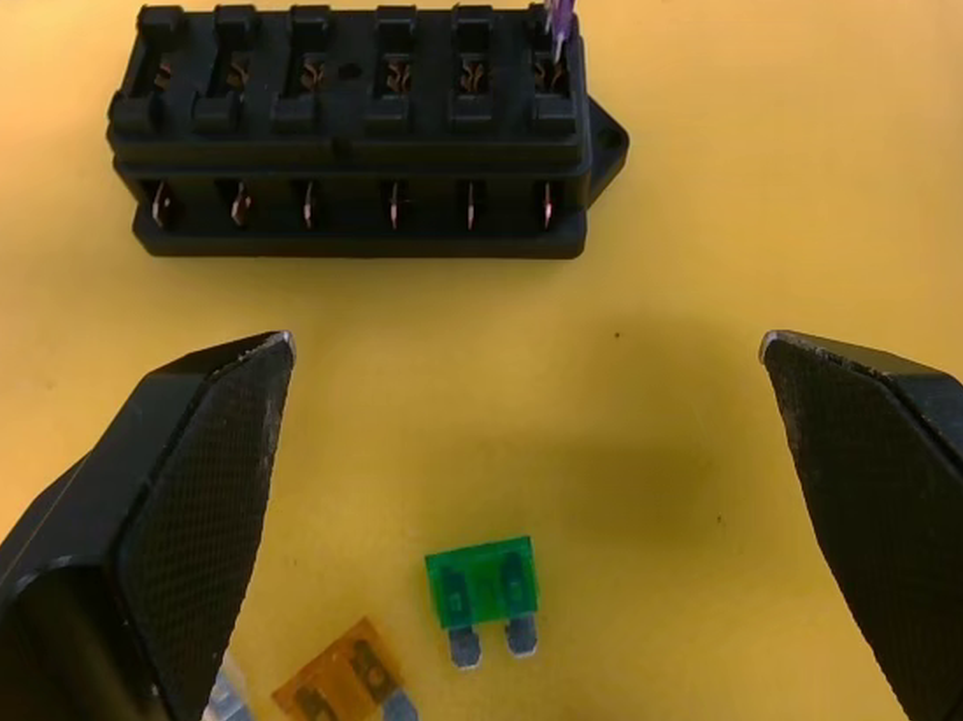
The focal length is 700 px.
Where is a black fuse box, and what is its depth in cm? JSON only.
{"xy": [307, 130], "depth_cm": 12.1}
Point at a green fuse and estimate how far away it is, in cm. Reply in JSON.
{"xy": [483, 583], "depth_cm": 10.6}
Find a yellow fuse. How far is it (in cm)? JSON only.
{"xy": [349, 679], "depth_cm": 10.4}
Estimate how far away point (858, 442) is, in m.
0.079
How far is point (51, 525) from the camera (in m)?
0.059
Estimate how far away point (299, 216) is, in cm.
13.4
